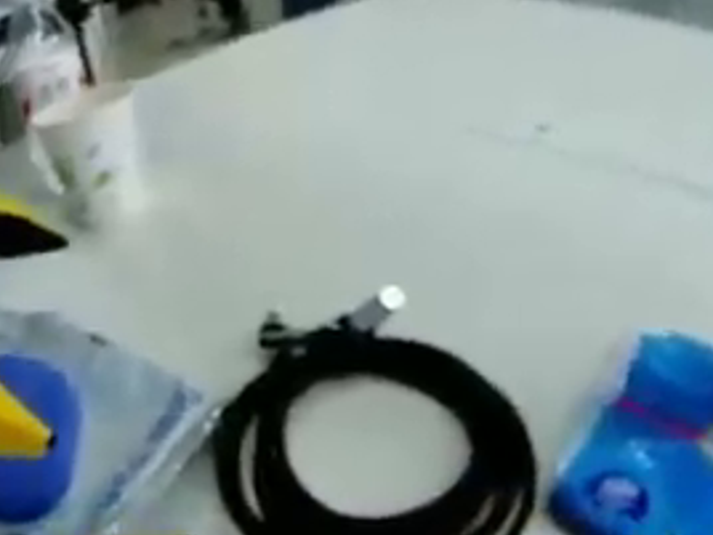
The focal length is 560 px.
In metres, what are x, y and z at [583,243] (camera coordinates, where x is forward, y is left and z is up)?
(0.281, -0.120, 0.014)

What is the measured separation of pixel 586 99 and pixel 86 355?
1.410 feet

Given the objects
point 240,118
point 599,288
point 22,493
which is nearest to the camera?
point 22,493

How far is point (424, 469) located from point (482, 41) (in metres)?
0.577

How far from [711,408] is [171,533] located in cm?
18.8

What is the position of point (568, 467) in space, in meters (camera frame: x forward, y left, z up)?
(0.161, -0.066, -0.063)

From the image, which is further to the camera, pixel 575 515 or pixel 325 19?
pixel 325 19

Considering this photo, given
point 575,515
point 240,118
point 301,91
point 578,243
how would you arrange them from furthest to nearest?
point 301,91, point 240,118, point 578,243, point 575,515

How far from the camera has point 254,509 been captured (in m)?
0.176

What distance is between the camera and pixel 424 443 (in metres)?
0.194

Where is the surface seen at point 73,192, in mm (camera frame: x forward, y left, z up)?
(335, 186, 50)

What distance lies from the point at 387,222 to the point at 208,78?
0.404 meters

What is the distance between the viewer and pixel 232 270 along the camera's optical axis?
0.295 meters

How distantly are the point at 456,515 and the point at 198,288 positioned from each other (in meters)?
0.179

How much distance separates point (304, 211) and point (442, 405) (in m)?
0.167

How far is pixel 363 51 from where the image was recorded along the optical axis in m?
0.624

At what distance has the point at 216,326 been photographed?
10.21 inches

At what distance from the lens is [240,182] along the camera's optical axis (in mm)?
377

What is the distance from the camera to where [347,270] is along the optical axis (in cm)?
28.4

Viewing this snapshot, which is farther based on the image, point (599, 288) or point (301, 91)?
point (301, 91)

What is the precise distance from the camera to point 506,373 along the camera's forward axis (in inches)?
8.52

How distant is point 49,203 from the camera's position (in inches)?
15.78

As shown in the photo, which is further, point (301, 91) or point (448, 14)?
point (448, 14)
